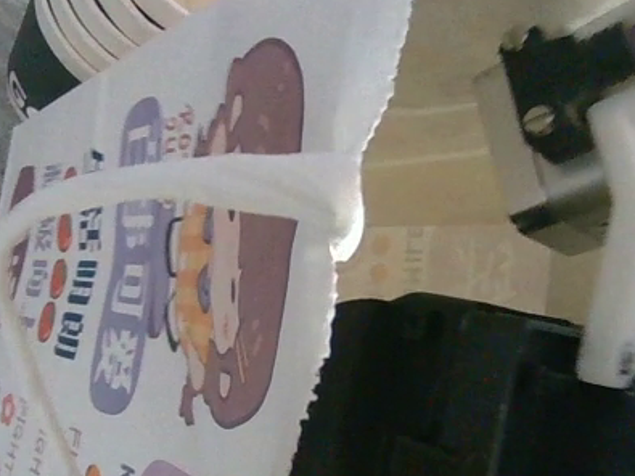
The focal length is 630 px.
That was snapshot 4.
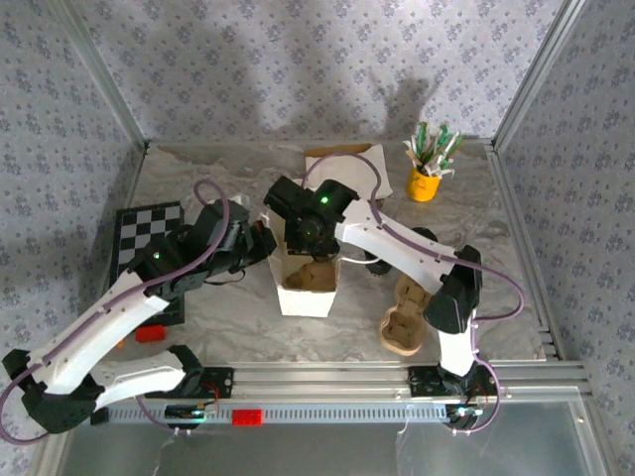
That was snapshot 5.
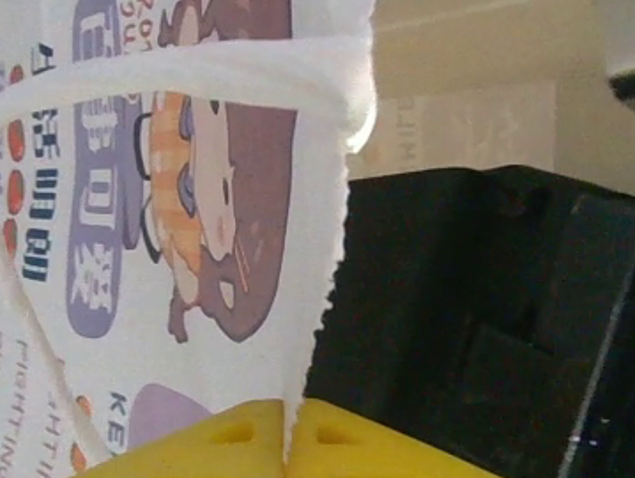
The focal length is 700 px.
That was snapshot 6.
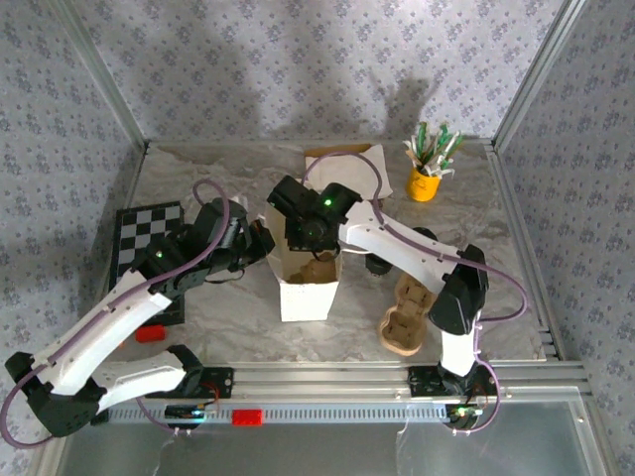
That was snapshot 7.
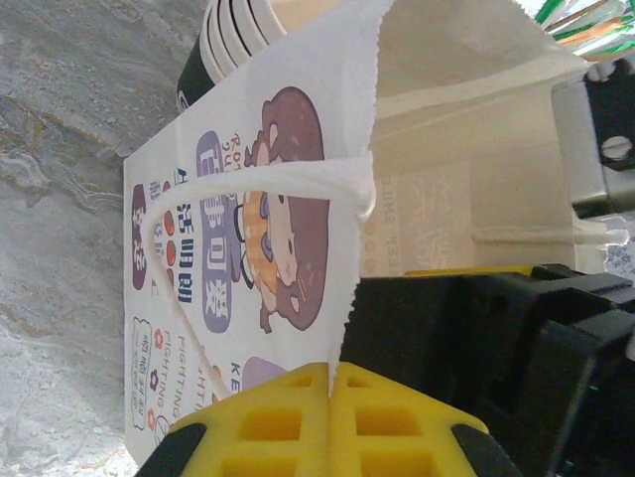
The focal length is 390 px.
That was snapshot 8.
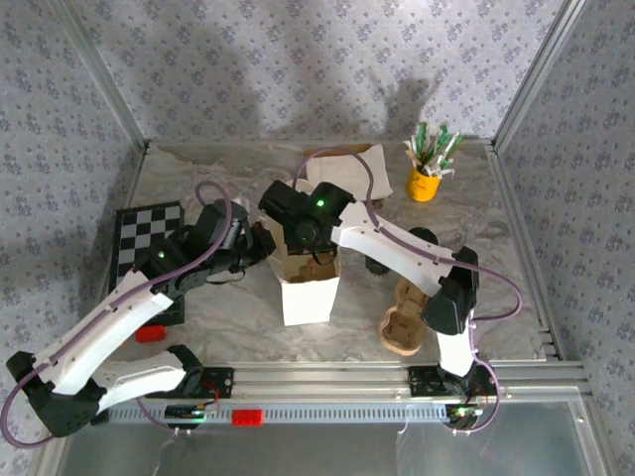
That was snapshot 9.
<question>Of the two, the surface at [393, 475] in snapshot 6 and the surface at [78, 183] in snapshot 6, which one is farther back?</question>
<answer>The surface at [78, 183] in snapshot 6</answer>
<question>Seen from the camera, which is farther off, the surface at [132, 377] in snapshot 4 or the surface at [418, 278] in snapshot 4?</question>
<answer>The surface at [418, 278] in snapshot 4</answer>
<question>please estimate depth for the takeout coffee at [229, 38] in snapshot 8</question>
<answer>21.8 cm</answer>
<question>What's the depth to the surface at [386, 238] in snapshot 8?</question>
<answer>24.6 cm</answer>
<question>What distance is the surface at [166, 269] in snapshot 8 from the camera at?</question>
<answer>21.6 cm</answer>
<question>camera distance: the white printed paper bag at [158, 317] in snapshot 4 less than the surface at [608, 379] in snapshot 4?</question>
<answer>Nope</answer>
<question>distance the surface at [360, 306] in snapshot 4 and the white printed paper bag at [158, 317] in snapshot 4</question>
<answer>4.6 cm</answer>
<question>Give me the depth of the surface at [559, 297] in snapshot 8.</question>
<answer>10.0 cm</answer>
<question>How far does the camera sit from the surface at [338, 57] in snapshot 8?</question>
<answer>9.2 cm</answer>
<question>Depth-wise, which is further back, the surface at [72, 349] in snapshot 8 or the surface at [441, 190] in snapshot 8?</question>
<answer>The surface at [72, 349] in snapshot 8</answer>
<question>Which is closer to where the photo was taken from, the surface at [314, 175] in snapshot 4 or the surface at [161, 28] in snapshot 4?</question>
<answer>The surface at [314, 175] in snapshot 4</answer>
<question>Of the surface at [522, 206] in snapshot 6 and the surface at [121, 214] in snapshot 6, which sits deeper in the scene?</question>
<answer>The surface at [121, 214] in snapshot 6</answer>
